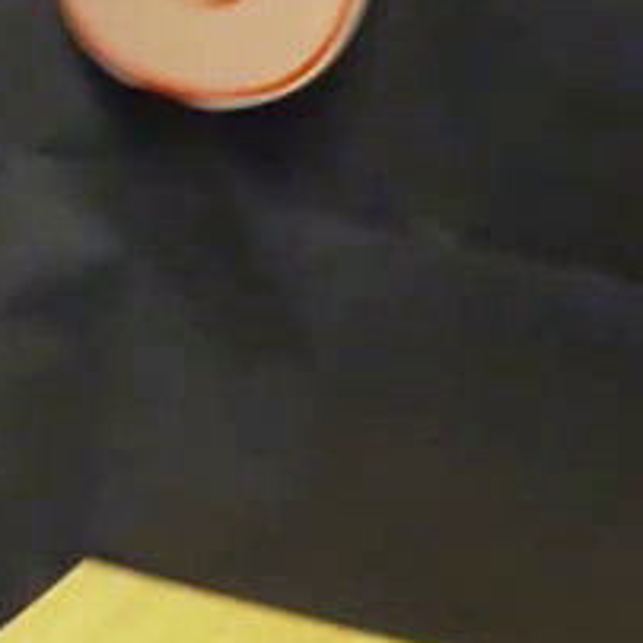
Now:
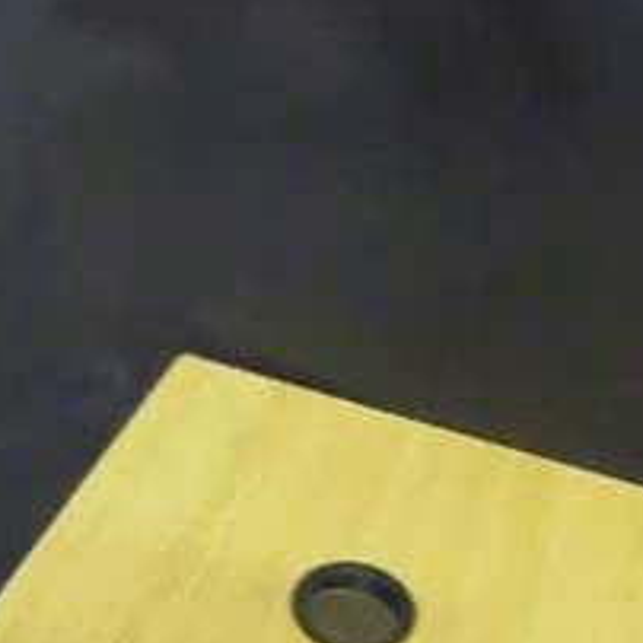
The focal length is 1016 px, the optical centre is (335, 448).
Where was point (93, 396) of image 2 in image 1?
[18, 586]
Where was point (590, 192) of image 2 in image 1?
[325, 416]
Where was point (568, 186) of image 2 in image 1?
[311, 413]
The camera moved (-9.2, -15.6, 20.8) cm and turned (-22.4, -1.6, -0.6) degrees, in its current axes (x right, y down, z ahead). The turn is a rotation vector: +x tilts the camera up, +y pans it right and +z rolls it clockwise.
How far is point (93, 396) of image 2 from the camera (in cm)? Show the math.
Match in image 1: (18, 586)
Lens distortion: too large to triangulate
Depth ≈ 57.8 cm
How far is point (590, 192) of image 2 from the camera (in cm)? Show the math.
Match in image 1: (325, 416)
Lens distortion: too large to triangulate
Depth ≈ 39.9 cm
